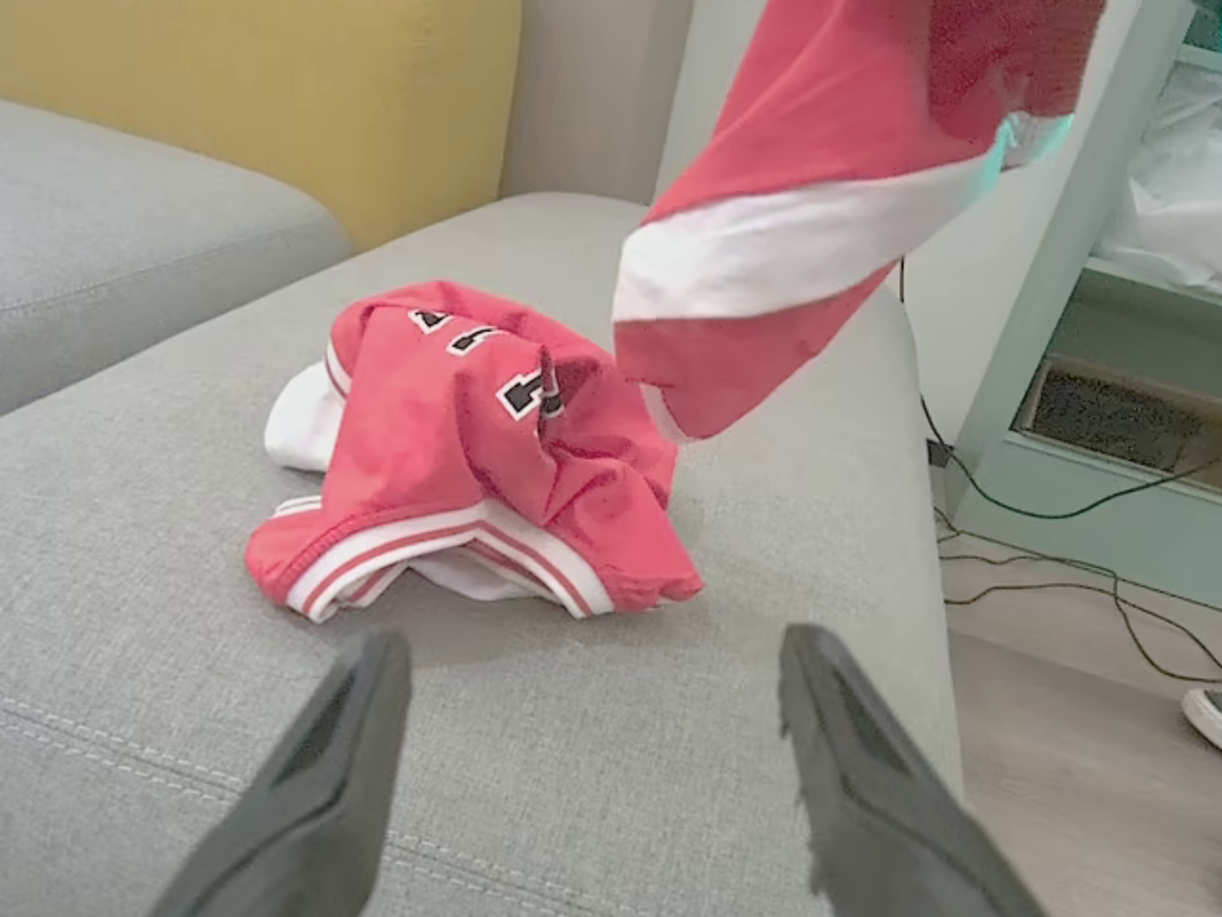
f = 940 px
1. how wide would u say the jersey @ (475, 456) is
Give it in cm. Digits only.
12.9
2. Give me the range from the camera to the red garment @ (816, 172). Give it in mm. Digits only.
235
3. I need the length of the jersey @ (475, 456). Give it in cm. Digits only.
19.3
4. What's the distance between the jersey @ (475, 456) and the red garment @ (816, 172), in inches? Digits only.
6.5
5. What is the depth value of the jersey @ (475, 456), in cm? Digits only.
35.0
